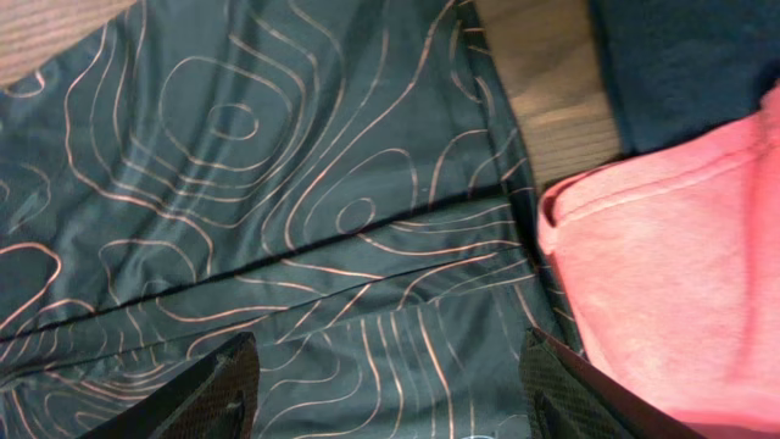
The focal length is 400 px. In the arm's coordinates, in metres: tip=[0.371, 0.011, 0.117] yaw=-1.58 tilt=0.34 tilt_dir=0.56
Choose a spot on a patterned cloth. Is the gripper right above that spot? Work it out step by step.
Patterned cloth: at (280, 183)
Going straight down, the gripper lands at: (431, 249)
Offset right in the picture ≈ -0.087 m
Offset up in the picture ≈ 0.035 m
Picture right, in the arm's axes = (cos(yaw), sin(yaw)) = (cos(-1.58), sin(-1.58)) = (-0.009, -1.000)
Picture up, in the arm's axes = (-sin(yaw), cos(yaw)) = (1.000, -0.009)
Move = offset right × picture right + offset up × picture up = -0.087 × (-0.009, -1.000) + 0.035 × (1.000, -0.009) = (0.036, 0.087) m
New position = tip + move = (0.371, 0.011) + (0.036, 0.087) = (0.407, 0.098) m
Length of the move = √(0.036² + 0.087²) = 0.094 m
Lined up (within 0.02 m)? 0.094 ≥ 0.02, so no
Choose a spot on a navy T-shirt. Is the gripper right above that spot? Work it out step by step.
Navy T-shirt: at (683, 61)
Going straight down, the gripper lands at: (431, 249)
Offset right in the picture ≈ 0.108 m
Offset up in the picture ≈ 0.091 m
Picture right, in the arm's axes = (cos(yaw), sin(yaw)) = (cos(-1.58), sin(-1.58)) = (-0.009, -1.000)
Picture up, in the arm's axes = (-sin(yaw), cos(yaw)) = (1.000, -0.009)
Move = offset right × picture right + offset up × picture up = 0.108 × (-0.009, -1.000) + 0.091 × (1.000, -0.009) = (0.090, -0.109) m
New position = tip + move = (0.371, 0.011) + (0.090, -0.109) = (0.461, -0.098) m
Length of the move = √(0.090² + (-0.109)²) = 0.141 m
Lined up (within 0.02 m)? 0.141 ≥ 0.02, so no
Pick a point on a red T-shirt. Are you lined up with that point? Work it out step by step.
Red T-shirt: at (683, 268)
Going straight down, the gripper lands at: (431, 249)
Offset right in the picture ≈ 0.118 m
Offset up in the picture ≈ -0.001 m
Picture right, in the arm's axes = (cos(yaw), sin(yaw)) = (cos(-1.58), sin(-1.58)) = (-0.009, -1.000)
Picture up, in the arm's axes = (-sin(yaw), cos(yaw)) = (1.000, -0.009)
Move = offset right × picture right + offset up × picture up = 0.118 × (-0.009, -1.000) + (-0.001) × (1.000, -0.009) = (-0.002, -0.118) m
New position = tip + move = (0.371, 0.011) + (-0.002, -0.118) = (0.369, -0.107) m
Length of the move = √((-0.002)² + (-0.118)²) = 0.118 m
Lined up (within 0.02 m)? 0.118 ≥ 0.02, so no
